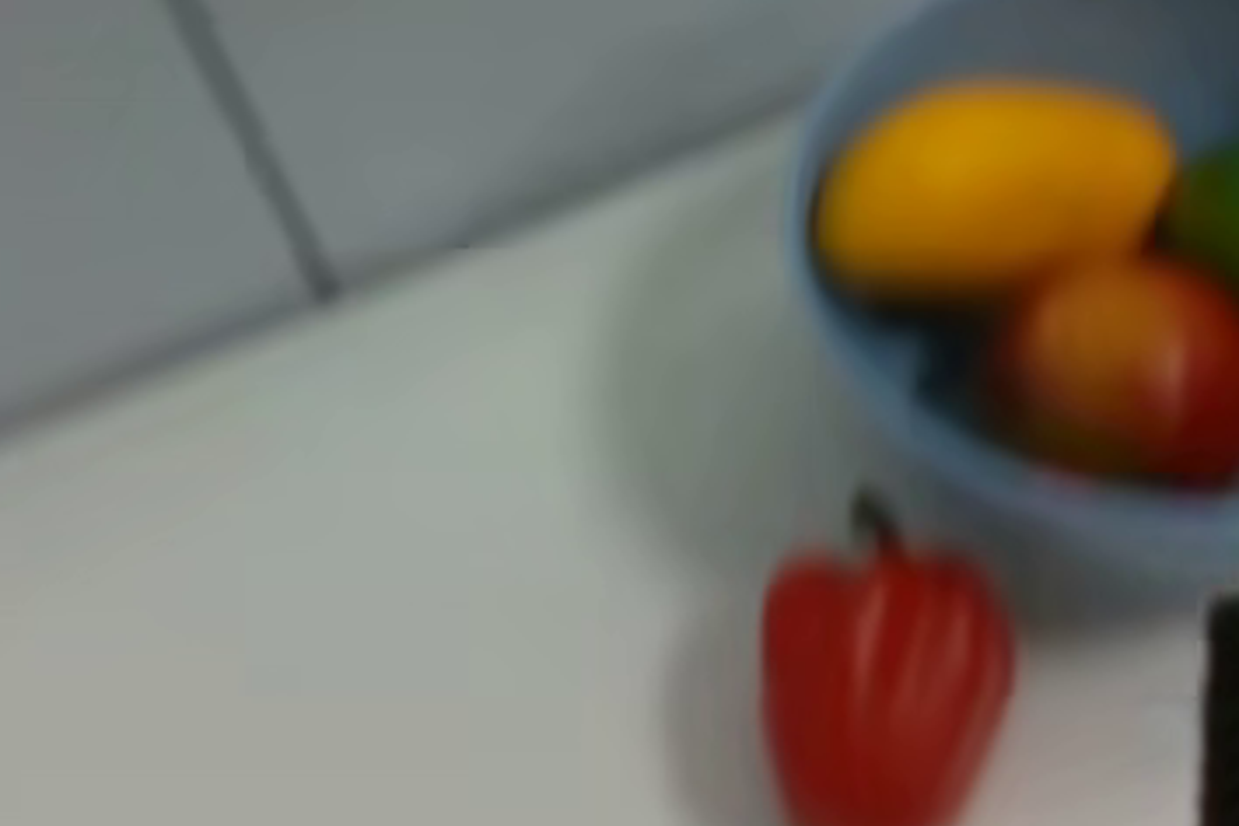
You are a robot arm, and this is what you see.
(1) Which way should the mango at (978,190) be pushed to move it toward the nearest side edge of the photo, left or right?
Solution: right
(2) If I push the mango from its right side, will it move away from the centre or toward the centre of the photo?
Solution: toward the centre
